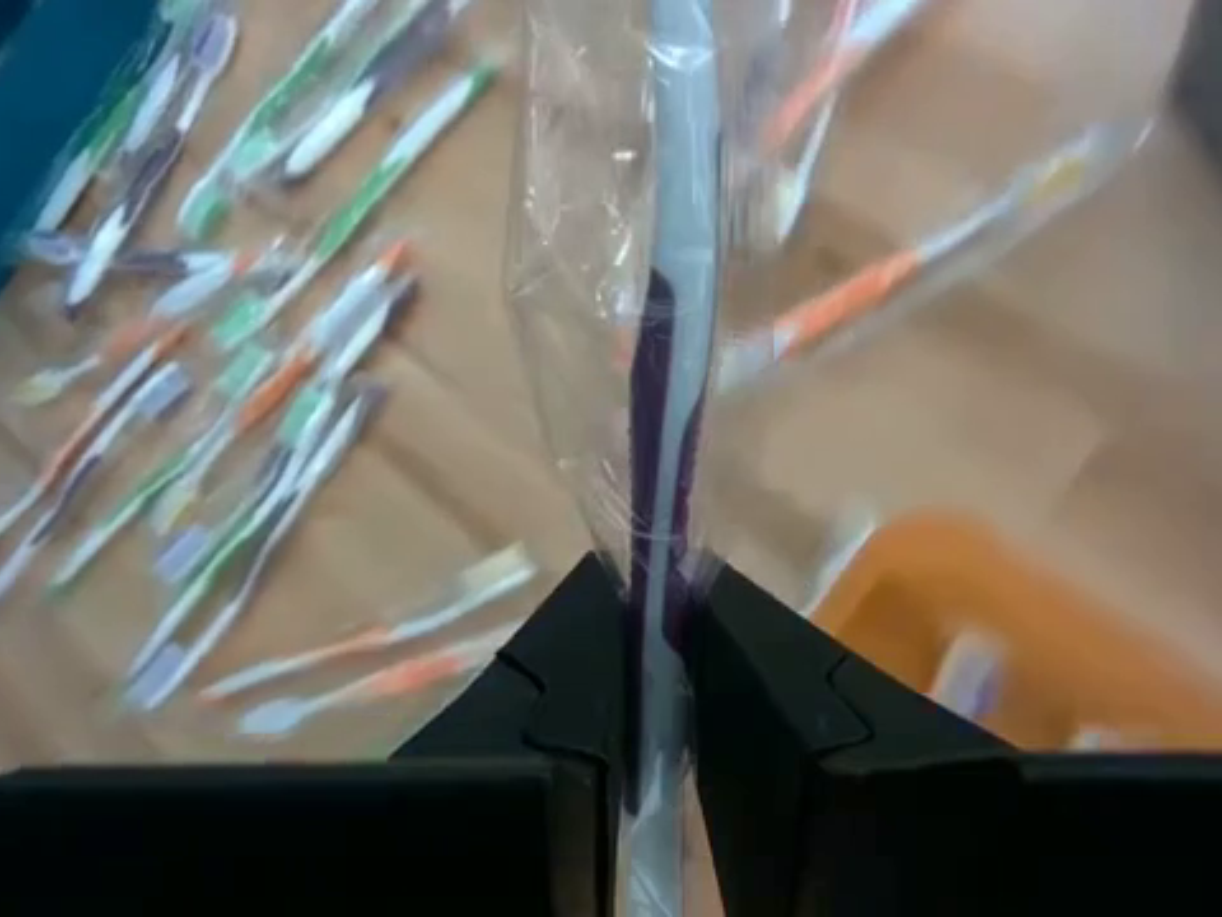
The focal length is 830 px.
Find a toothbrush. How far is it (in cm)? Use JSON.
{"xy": [253, 314], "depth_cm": 40.5}
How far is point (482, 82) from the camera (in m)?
0.379
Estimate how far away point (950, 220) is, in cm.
29.6
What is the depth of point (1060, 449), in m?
0.273
